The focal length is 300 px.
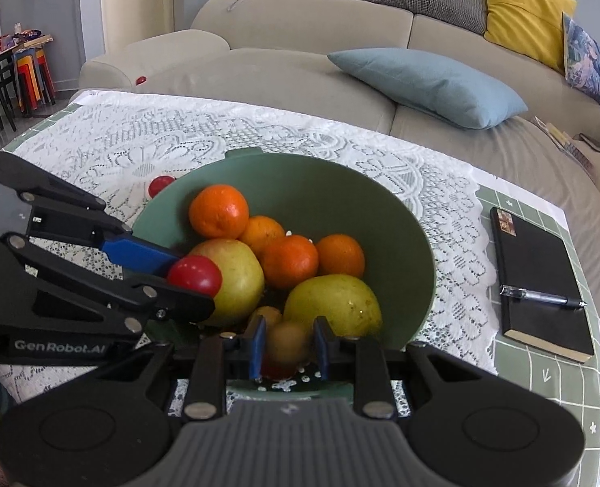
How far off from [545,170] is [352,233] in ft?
2.032

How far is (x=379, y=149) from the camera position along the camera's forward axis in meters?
0.458

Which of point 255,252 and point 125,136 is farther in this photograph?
point 125,136

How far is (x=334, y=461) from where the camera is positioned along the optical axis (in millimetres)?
40

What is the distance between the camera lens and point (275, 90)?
2.051ft

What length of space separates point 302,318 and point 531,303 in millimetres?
253

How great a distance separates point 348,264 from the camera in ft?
0.736

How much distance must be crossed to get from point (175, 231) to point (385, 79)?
63.3 centimetres

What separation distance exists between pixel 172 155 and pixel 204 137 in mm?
68

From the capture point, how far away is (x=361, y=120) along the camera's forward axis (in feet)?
1.890

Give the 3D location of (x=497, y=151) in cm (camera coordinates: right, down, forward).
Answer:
(43.0, -20.2, 53.8)

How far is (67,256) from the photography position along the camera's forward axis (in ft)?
0.834

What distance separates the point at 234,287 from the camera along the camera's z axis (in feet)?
0.631

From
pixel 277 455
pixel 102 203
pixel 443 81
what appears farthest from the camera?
pixel 443 81

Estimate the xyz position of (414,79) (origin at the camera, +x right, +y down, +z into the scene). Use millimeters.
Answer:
(259, -369, 574)

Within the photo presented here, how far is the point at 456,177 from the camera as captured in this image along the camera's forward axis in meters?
0.427

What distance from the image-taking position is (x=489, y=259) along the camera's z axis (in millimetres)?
305

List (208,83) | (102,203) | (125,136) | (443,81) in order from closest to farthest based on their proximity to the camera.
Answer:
(102,203), (125,136), (443,81), (208,83)

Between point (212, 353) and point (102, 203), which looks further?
point (102, 203)

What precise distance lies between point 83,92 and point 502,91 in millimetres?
1165

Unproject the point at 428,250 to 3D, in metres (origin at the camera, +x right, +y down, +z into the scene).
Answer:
(0.084, 0.004, 0.188)

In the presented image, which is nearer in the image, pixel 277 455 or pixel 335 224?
pixel 277 455

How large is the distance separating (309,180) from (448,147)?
1.377ft
